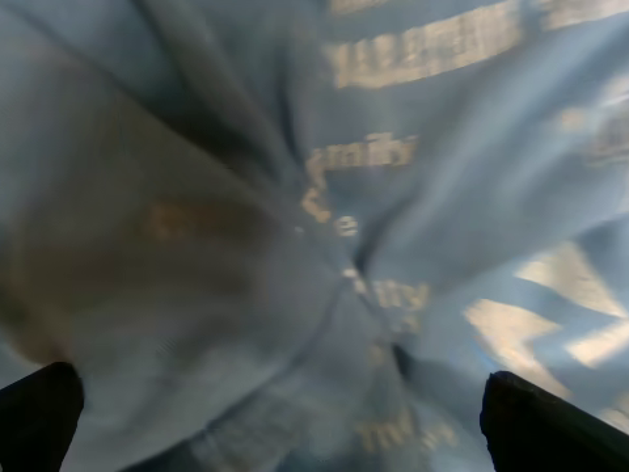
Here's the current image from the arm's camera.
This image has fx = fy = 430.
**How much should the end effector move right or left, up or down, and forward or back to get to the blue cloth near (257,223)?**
6 mm to the left; 25 mm up; 34 mm forward

